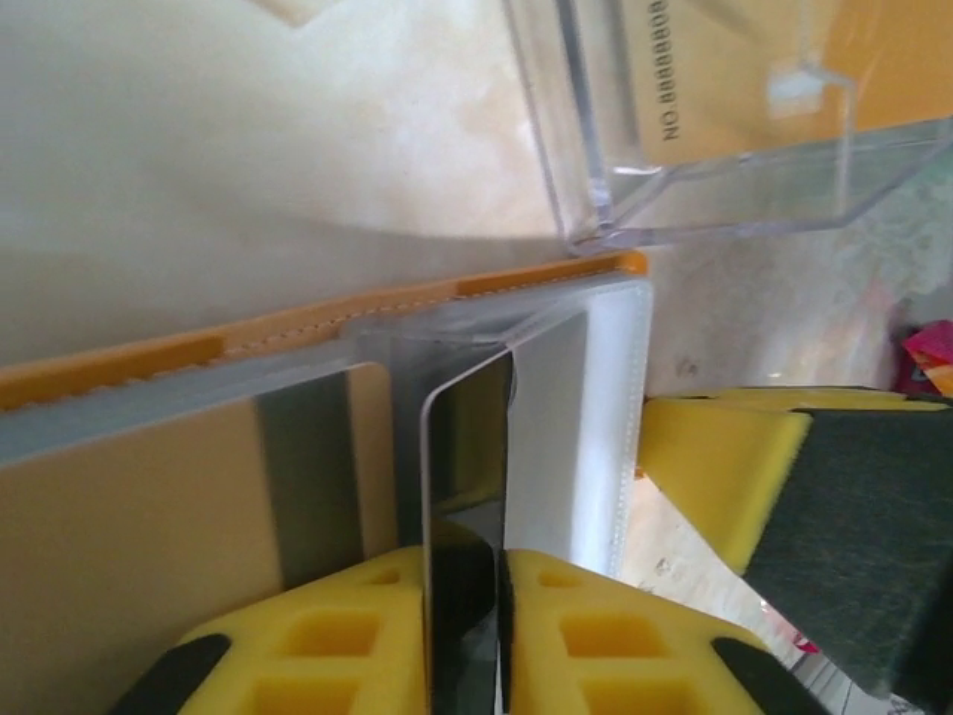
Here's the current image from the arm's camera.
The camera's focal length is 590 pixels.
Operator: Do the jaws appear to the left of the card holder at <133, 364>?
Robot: Nope.
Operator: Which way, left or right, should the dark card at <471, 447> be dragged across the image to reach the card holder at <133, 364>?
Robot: Left.
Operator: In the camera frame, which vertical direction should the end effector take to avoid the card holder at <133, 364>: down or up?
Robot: Down.
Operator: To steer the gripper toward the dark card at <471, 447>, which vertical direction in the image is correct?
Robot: Up.
